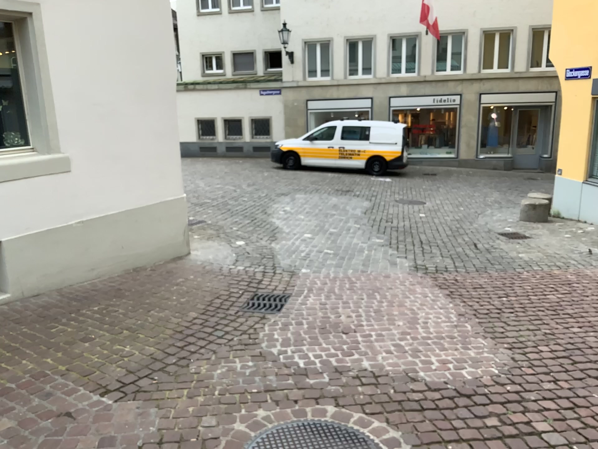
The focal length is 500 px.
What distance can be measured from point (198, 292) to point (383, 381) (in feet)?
7.71

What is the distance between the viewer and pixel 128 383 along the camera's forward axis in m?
3.15

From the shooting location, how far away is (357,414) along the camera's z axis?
282cm

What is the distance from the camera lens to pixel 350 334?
13.1 ft

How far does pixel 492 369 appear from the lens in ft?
11.1

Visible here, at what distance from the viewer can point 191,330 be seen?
159 inches

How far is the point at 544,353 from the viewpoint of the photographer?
3.67 m

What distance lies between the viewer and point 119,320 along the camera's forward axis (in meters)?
4.19

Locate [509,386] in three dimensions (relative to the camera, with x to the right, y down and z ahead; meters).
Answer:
(1.36, 1.01, 3.16)

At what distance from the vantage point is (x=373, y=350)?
3.69 meters

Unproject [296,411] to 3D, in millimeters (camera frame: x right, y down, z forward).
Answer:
(16, 1060, 2844)

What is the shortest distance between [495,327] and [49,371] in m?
3.41

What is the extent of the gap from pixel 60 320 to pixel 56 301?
1.84 ft

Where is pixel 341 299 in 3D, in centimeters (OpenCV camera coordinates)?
(46, 72, 487)

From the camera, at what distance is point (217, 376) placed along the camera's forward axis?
3.26m

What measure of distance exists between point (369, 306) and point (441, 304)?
0.72m

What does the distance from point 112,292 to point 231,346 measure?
1.78m

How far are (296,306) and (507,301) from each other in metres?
2.06
